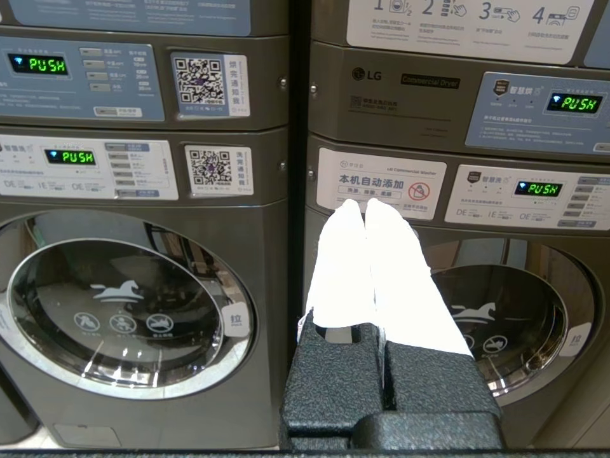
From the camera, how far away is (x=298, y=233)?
77.8cm

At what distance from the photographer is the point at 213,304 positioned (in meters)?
0.848

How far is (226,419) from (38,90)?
0.867m

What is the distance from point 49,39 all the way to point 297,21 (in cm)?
31.4

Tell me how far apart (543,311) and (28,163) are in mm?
952

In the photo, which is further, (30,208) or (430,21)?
(30,208)

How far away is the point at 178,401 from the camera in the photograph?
102.8cm

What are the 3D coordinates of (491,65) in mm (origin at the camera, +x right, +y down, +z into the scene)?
(237, -207, 514)

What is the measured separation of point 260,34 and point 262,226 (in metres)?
0.311

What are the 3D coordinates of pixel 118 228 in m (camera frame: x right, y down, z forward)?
(-0.318, 0.000, 0.732)

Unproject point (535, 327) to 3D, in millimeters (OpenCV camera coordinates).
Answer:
(486, 208, 847)

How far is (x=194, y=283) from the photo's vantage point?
81.6 cm

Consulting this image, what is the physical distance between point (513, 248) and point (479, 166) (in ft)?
0.617

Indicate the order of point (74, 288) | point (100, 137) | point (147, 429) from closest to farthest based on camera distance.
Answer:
point (100, 137)
point (74, 288)
point (147, 429)

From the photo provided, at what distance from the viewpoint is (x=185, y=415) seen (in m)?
1.067

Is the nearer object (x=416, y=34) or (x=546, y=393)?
(x=416, y=34)

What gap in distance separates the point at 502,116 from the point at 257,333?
633mm

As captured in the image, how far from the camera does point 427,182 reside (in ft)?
2.052

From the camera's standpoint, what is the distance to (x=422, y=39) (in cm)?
50.9

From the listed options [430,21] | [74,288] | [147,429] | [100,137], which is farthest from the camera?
[147,429]

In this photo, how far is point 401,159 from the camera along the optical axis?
609 millimetres

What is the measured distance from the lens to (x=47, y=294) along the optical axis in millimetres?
838

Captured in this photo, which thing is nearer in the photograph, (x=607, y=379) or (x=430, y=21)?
(x=430, y=21)
